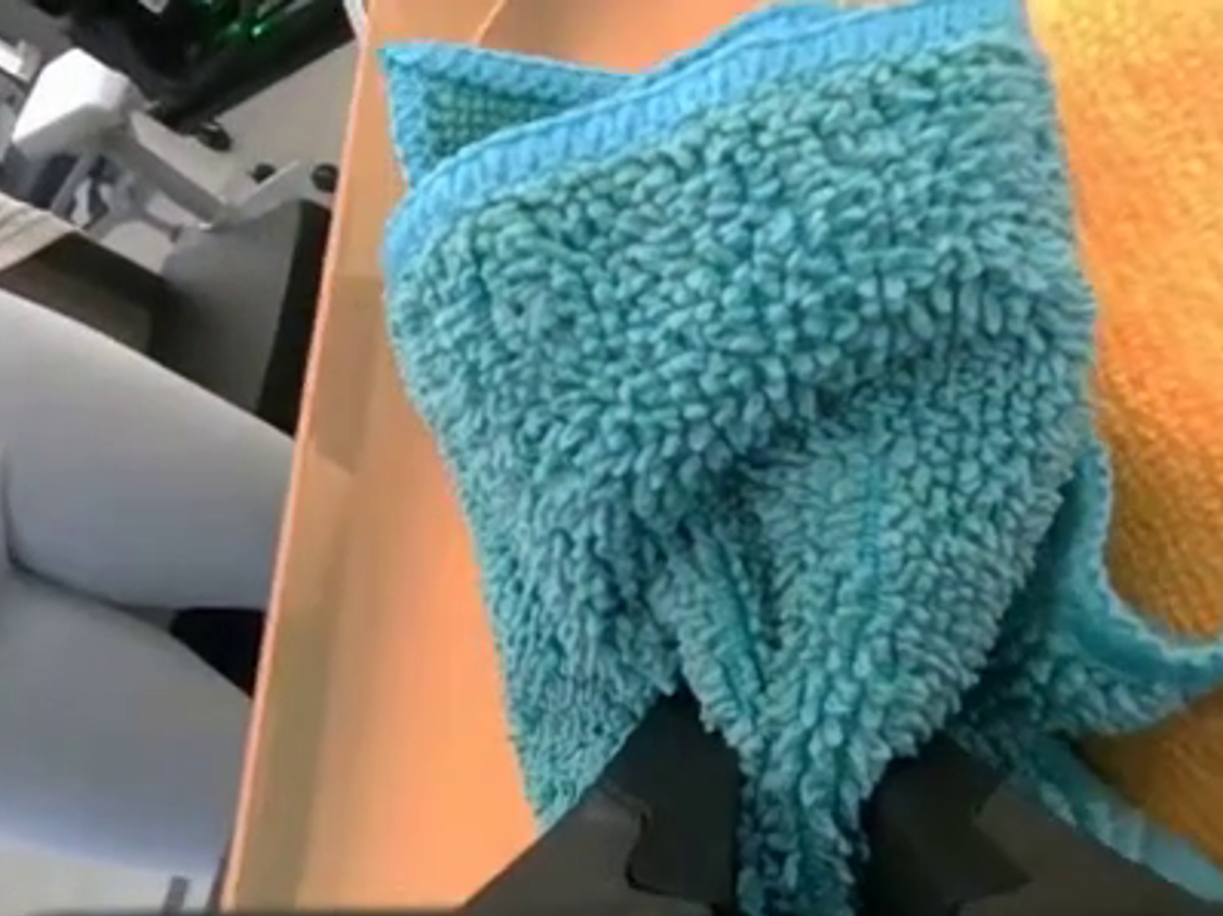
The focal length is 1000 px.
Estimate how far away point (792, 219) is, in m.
0.079
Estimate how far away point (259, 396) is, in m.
0.925
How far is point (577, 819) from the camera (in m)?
0.073
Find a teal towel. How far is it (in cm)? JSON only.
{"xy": [737, 399], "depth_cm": 8.1}
